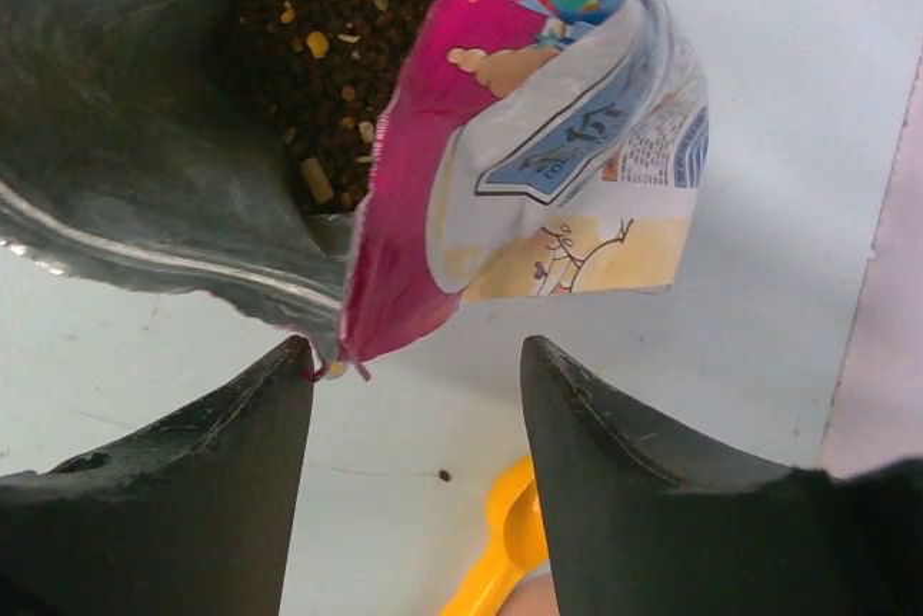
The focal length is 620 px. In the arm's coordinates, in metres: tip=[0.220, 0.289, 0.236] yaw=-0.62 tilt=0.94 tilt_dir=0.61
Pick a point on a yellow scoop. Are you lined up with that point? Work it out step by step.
Yellow scoop: at (515, 555)
Going straight down, the gripper lands at: (411, 347)
Gap right in the image ≈ 0.153 m
Gap up in the image ≈ -0.168 m
Image right, in the arm's axes = (cos(yaw), sin(yaw)) = (cos(-0.62), sin(-0.62)) = (0.814, -0.581)
Image up, in the arm's axes = (-sin(yaw), cos(yaw)) = (0.581, 0.814)
Move = gap right * image right + gap up * image up = 0.153 * (0.814, -0.581) + (-0.168) * (0.581, 0.814) = (0.027, -0.226) m
Target = tip + move = (0.220, 0.289) + (0.027, -0.226) = (0.247, 0.063) m
Length of the move = sqrt(0.027^2 + (-0.226)^2) = 0.228 m
Lined up (within 0.02 m)? 0.228 >= 0.02, so no
